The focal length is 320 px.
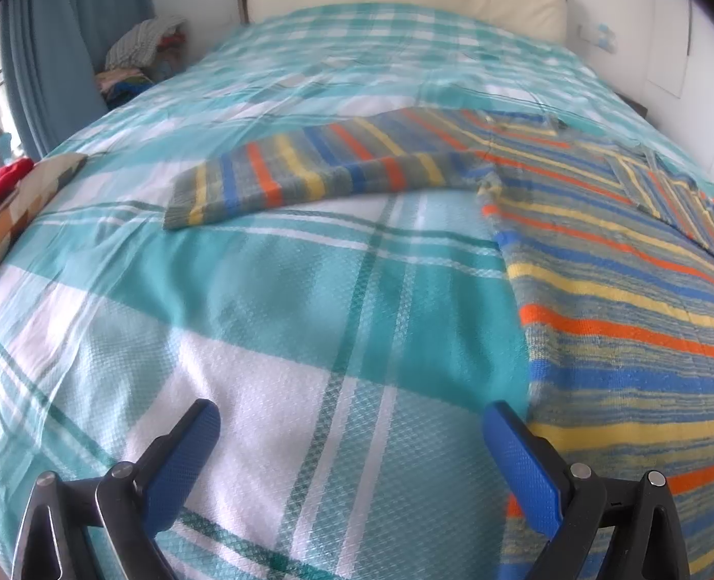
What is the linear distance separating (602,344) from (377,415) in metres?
0.110

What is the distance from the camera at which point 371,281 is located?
5.96 inches

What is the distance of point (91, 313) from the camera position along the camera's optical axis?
0.144m

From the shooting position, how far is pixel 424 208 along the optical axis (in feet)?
0.625

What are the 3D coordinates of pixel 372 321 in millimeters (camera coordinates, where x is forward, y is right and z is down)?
(136, 7, 13)

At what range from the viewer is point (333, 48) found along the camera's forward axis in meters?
0.815

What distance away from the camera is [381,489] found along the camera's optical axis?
90mm

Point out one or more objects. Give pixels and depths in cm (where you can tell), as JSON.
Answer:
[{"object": "striped shirt", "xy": [624, 301]}, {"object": "teal plaid bedspread", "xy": [261, 301], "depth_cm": 14.5}]

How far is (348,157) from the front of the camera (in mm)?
220

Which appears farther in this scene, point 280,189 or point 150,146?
point 150,146

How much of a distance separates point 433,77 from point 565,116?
22.3 cm

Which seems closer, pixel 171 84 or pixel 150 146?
pixel 150 146

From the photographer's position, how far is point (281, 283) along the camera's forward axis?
15.2 centimetres

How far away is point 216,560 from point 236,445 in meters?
0.046

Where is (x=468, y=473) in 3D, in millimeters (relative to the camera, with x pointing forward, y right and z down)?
(92, 39, 63)

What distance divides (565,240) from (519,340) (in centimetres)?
8.5

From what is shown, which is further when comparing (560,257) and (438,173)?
(438,173)

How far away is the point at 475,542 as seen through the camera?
0.074 metres
